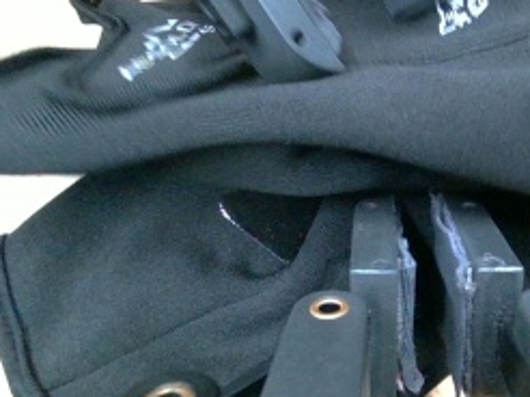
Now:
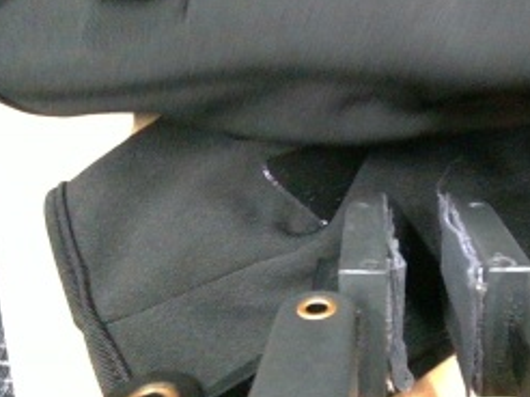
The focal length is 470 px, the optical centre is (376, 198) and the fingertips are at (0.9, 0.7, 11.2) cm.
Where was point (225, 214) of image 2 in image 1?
[179, 260]
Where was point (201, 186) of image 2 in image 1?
[153, 231]
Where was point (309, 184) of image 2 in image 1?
[268, 221]
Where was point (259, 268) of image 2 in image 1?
[219, 315]
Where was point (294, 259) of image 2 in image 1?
[256, 304]
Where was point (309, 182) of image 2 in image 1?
[268, 219]
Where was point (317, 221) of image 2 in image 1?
[280, 260]
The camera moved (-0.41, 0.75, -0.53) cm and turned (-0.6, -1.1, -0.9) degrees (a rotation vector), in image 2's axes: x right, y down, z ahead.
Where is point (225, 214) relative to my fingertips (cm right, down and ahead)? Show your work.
Same point in image 1: (179, 260)
Lens distortion: small
With the camera's turn undone = (179, 260) rotated by (0.6, 1.1, 0.9) degrees = (189, 252)
Disparity in y = 252 − 214 = 38 px
Pixels from centre = 252 − 198 = 54 px
Depth = (focal length × move down − pixels from centre × move ahead) / disparity = (470 × 0.75 − 54 × (-0.53)) / 38 = (352.5 − (-28.62)) / 38 = 381.12 / 38 = 10.0 cm
Right of the camera = (x − centre x) × depth / focal length = (225 − 376) × 10.0 / 470 = -3.2 cm
Down from the camera = (y − centre y) × depth / focal length = (214 − 198) × 10.0 / 470 = 0.3 cm
From the fingertips = (right, down, depth) − fingertips = (-3.2, 0.3, 10.0) − (0.9, 0.7, 11.2) = (-4.1, -0.4, -1.2) cm
Is that point where the fingertips would close? maybe
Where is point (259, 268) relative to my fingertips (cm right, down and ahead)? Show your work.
Same point in image 1: (219, 315)
Lens distortion: small
With the camera's turn undone = (219, 315) rotated by (0.6, 1.1, 0.9) degrees = (228, 307)
Disparity in y = 307 − 268 = 39 px
Pixels from centre = 307 − 198 = 109 px
Depth = (focal length × move down − pixels from centre × move ahead) / disparity = (470 × 0.75 − 109 × (-0.53)) / 39 = (352.5 − (-57.77)) / 39 = 410.27 / 39 = 10.5 cm
Right of the camera = (x − centre x) × depth / focal length = (259 − 376) × 10.5 / 470 = -2.6 cm
Down from the camera = (y − centre y) × depth / focal length = (268 − 198) × 10.5 / 470 = 1.6 cm
From the fingertips = (right, down, depth) − fingertips = (-2.6, 1.6, 10.5) − (0.9, 0.7, 11.2) = (-3.5, 0.9, -0.7) cm
Is that point where the fingertips would close? maybe
